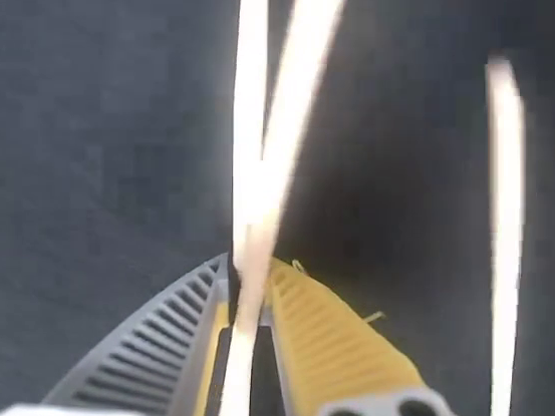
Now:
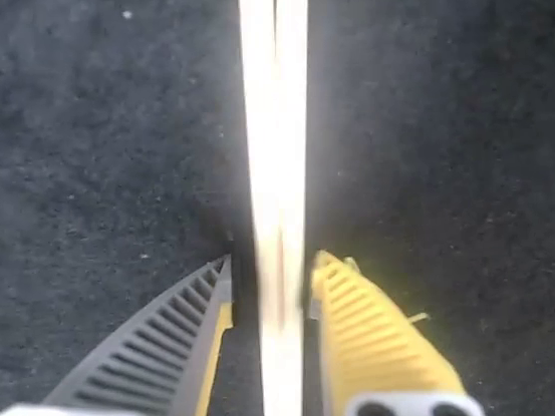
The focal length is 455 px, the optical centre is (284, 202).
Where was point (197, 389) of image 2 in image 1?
on the gripper
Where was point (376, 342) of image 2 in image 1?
moved
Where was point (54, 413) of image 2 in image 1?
on the gripper
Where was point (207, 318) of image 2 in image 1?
on the gripper
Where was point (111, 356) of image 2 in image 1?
on the gripper
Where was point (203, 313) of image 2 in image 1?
on the gripper
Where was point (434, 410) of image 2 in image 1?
on the gripper
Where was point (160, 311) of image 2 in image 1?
on the gripper
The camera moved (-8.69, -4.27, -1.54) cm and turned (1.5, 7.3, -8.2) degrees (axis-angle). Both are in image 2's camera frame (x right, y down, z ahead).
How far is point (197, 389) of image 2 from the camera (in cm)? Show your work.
Same point in image 1: it moves with the camera, so can't triangulate
Depth ≈ 8.8 cm
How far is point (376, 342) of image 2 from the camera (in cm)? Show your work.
Same point in image 1: it moved, so can't triangulate
Depth ≈ 9.4 cm
